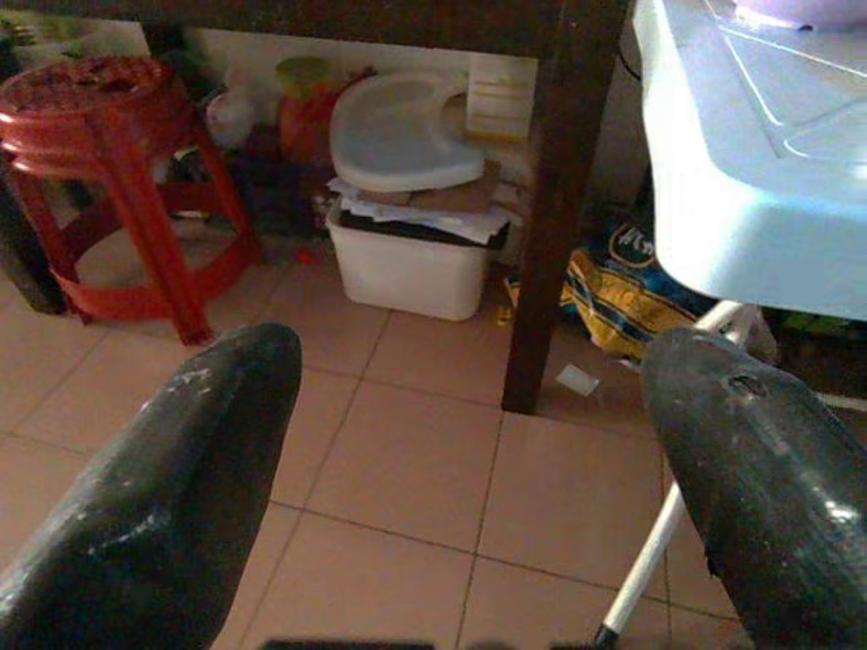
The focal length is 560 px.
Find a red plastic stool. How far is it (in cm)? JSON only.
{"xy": [100, 118], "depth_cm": 84.4}
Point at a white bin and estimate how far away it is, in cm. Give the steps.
Location: (431, 278)
Edges: (337, 252), (481, 292)
Size in the image = √((481 − 337)² + (292 − 252)²) = 149 px
True size ≈ 29.3 cm
Distance = focal length × true size ÷ size in the image = 560 × 29.3 ÷ 149 = 110.1 cm
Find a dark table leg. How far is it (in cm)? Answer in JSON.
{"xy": [579, 68], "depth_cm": 56.0}
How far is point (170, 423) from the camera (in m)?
0.065
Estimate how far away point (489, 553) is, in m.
0.817
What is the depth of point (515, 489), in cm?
88.0
